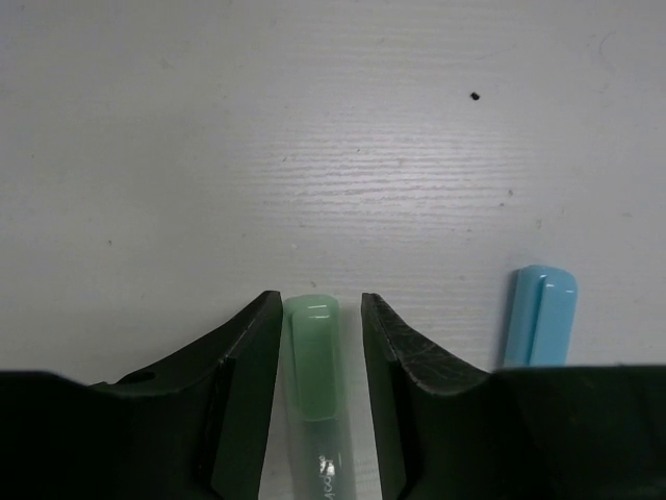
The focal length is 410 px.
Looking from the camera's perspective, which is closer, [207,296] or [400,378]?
[400,378]

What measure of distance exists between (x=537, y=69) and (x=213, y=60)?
14.1cm

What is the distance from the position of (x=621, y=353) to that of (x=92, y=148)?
0.242 meters

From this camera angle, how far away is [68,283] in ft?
0.511

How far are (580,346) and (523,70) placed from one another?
125 mm

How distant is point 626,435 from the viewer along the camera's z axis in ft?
0.101

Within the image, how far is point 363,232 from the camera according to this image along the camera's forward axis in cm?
17.0

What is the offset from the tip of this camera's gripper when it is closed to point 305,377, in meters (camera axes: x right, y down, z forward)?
(-0.005, 0.029, 0.002)

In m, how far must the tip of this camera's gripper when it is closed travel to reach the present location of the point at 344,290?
0.021

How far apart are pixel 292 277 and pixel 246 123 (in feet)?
0.215

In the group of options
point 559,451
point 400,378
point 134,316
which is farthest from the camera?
point 134,316

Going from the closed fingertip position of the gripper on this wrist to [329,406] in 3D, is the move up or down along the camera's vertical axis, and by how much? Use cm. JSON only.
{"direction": "down", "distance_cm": 4.1}

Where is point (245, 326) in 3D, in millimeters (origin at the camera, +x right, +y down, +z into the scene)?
(-24, 18, 106)

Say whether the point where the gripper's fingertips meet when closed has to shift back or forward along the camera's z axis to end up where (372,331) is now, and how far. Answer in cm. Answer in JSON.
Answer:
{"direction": "back", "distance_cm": 4.1}

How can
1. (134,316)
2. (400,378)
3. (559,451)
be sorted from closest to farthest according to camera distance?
(559,451) < (400,378) < (134,316)

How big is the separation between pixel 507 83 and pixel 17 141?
0.203 m

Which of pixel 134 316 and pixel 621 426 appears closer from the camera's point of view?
pixel 621 426

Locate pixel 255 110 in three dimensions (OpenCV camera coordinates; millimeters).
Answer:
(-33, -59, 166)

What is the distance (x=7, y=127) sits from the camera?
0.509ft

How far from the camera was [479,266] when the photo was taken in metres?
0.175

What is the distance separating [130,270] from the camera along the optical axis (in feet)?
0.520

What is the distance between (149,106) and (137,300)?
7.7 centimetres

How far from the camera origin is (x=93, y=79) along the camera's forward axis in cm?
15.9

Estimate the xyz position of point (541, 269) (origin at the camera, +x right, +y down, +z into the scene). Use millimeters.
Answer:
(85, 6, 167)

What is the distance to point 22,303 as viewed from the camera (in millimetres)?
154

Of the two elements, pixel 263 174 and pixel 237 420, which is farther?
pixel 263 174

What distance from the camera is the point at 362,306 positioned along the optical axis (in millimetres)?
135
